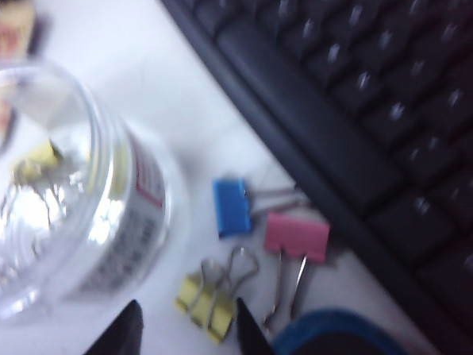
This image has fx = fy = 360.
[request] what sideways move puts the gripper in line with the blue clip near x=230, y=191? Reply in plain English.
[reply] 0.4 inches right.
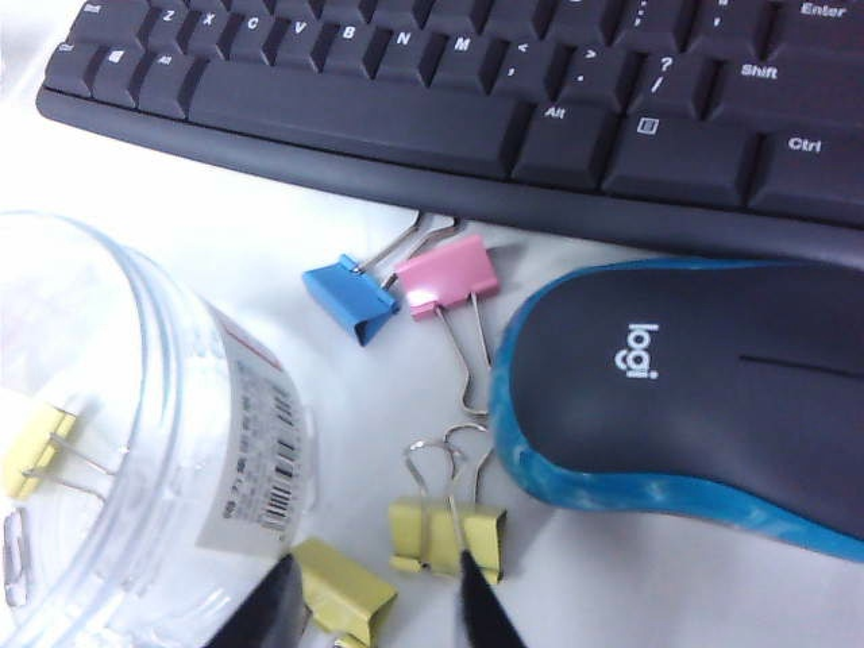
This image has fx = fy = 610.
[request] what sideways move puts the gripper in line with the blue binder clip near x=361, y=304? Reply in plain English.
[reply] 0.6 inches left.
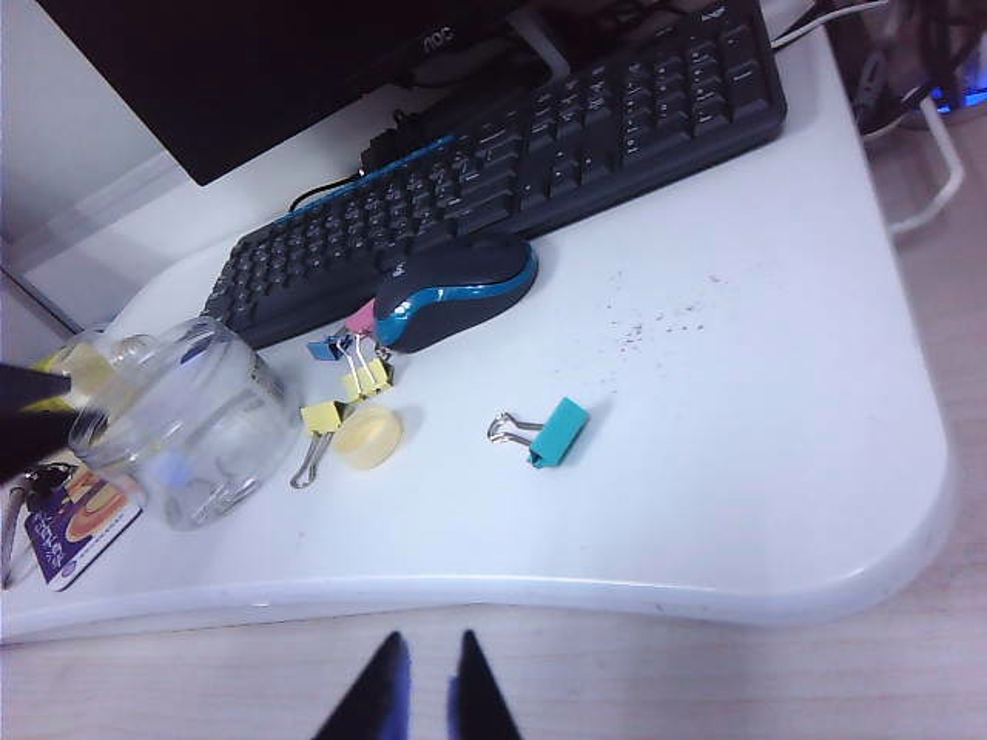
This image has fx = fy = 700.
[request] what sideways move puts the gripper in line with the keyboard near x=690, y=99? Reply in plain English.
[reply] 4.0 inches right.
